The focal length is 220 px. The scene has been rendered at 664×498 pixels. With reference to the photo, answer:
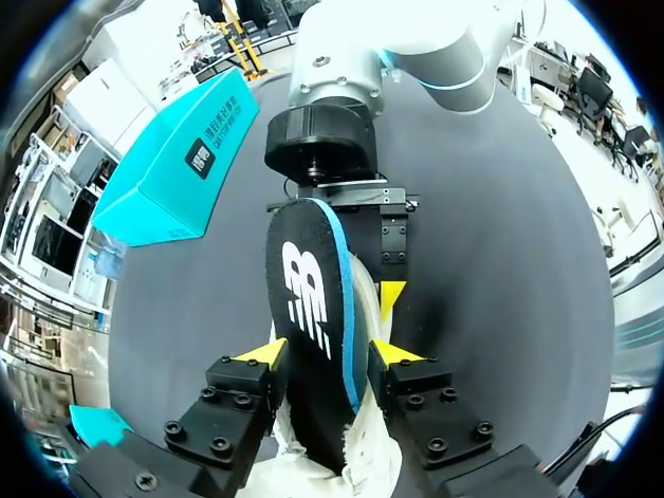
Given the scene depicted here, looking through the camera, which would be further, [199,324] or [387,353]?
[199,324]

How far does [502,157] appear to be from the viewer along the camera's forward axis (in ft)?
0.82

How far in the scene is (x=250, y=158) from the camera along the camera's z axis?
36.4 centimetres

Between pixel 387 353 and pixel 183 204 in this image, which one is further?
pixel 183 204

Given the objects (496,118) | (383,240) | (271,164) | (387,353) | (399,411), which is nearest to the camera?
(399,411)

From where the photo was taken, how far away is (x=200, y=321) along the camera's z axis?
0.825 feet

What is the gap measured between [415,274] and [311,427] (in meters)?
0.17

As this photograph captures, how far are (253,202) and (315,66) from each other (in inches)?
8.39

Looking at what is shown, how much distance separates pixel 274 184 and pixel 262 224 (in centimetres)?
7.0

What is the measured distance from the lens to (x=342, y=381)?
4.01 inches

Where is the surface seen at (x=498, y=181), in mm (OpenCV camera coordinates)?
(231, -96, 237)

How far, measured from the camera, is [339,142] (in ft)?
0.38

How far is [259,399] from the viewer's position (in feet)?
0.21

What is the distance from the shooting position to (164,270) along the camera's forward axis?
309 mm

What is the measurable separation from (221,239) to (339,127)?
0.25 metres

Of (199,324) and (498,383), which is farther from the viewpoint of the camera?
(199,324)

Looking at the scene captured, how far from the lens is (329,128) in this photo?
114 millimetres

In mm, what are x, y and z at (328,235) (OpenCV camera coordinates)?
(-2, -6, 102)

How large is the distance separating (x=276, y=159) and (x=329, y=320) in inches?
4.02

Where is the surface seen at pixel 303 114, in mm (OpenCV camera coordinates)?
(-16, -79, 113)

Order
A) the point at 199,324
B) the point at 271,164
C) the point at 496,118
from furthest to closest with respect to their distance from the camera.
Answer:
the point at 496,118
the point at 199,324
the point at 271,164

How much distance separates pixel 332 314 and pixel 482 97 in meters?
0.30

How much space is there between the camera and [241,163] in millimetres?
365
